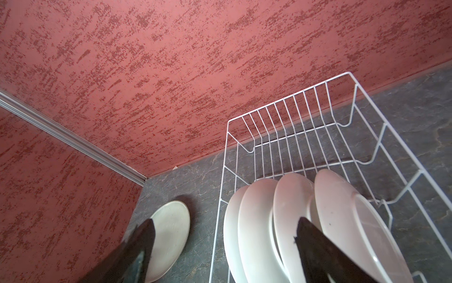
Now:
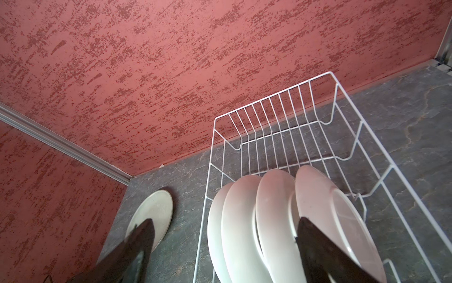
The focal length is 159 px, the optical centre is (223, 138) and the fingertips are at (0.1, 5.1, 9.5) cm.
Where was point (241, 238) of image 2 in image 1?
[258, 242]
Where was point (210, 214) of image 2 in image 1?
[226, 217]
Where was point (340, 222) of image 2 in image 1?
[365, 230]
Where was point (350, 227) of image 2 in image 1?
[375, 236]
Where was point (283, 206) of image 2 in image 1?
[301, 211]
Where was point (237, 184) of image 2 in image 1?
[252, 188]
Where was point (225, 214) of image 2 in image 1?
[241, 216]
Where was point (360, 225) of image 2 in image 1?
[384, 233]
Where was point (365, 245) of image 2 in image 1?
[392, 255]
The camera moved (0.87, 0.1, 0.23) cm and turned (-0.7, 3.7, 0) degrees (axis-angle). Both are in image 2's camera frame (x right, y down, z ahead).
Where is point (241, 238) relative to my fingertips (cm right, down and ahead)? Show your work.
Same point in image 1: (258, 242)
Lens distortion: small
Without the rotation = (258, 242) rotated by (0.7, -3.7, 0) degrees = (247, 238)
Parallax in x = 247 - 241 = 6 px, too small to triangulate
Depth ~ 22.1 cm
Right of the camera ~ 2.6 cm
Down from the camera ~ 13.0 cm
Offset = (right, down, depth) - fingertips = (2.6, 13.0, 22.1) - (0.1, 5.1, 9.5) = (2.5, 7.9, 12.6) cm
Between the fingers? no
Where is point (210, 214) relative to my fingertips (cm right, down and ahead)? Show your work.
Same point in image 1: (226, 217)
Lens distortion: small
Without the rotation = (226, 217) rotated by (0.7, -3.7, 0) degrees = (216, 215)
Parallax in x = 216 - 210 = 6 px, too small to triangulate
Depth ~ 26.6 cm
Right of the camera ~ -2.1 cm
Down from the camera ~ 11.9 cm
Offset = (right, down, depth) - fingertips = (-2.1, 11.9, 26.6) - (0.1, 5.1, 9.5) = (-2.2, 6.8, 17.1) cm
Between the fingers? no
